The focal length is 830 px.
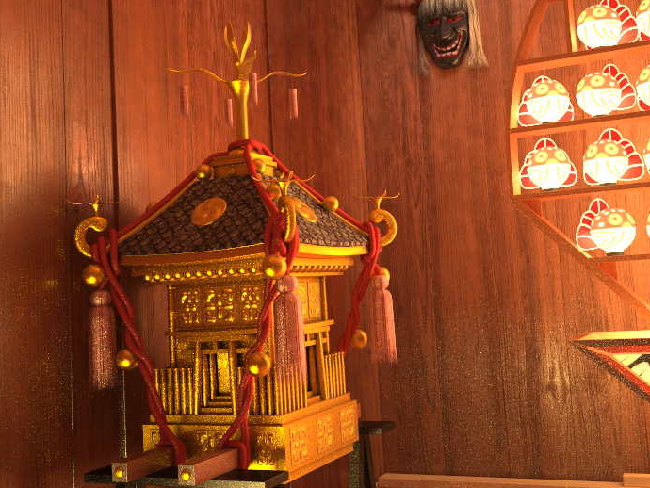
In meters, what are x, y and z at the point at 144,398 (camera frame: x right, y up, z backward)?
(-0.46, -0.39, -2.19)

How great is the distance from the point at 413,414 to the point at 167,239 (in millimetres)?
1856

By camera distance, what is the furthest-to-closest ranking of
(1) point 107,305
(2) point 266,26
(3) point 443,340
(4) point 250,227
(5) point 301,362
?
(3) point 443,340 > (2) point 266,26 > (1) point 107,305 > (4) point 250,227 > (5) point 301,362

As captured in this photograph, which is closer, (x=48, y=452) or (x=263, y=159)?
(x=48, y=452)

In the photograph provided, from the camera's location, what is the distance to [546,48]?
327 cm

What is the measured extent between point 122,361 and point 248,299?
0.32 metres

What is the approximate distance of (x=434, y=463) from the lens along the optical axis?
345 centimetres

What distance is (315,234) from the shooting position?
6.40 feet

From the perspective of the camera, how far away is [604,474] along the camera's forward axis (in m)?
3.15

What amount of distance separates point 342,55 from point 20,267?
6.46ft

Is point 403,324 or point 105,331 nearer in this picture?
point 105,331

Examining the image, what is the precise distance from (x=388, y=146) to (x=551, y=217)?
0.77 meters

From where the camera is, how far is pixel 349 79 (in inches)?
139

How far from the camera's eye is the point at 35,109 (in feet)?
6.31

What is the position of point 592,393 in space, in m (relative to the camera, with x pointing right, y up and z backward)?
(1.02, -0.57, -3.17)

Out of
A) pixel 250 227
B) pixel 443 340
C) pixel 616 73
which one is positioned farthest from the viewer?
pixel 443 340

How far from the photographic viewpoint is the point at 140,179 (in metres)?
2.23

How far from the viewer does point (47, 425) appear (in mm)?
1901

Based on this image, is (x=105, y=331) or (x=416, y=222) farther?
(x=416, y=222)

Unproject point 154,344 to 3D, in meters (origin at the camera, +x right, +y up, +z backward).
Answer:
(-0.45, -0.26, -2.25)

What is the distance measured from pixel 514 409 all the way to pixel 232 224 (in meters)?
1.84

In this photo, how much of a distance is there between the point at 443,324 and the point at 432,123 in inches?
33.1

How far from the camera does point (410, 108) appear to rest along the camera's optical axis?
353cm
